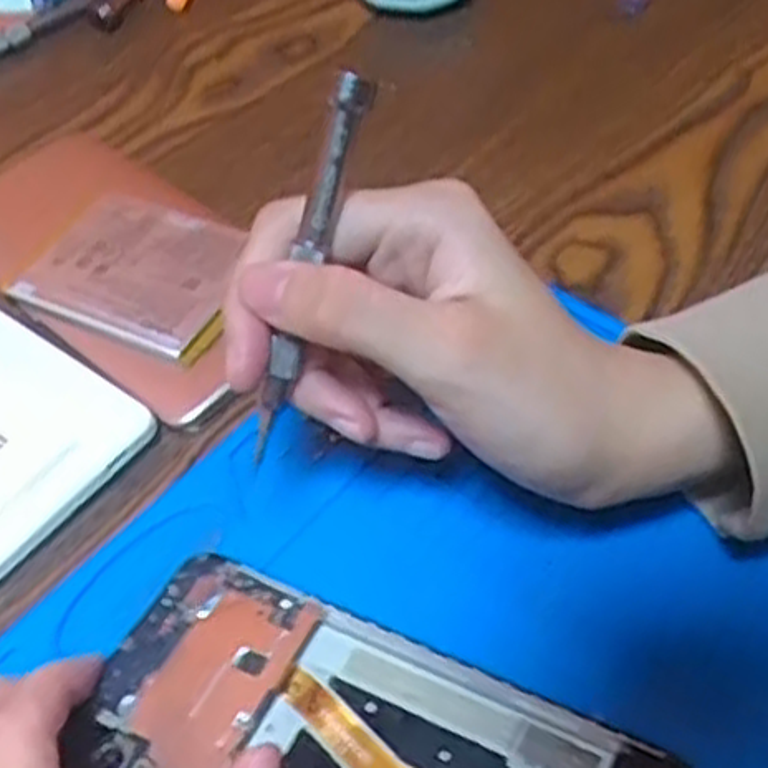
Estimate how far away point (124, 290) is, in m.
0.368
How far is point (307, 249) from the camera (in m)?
0.254
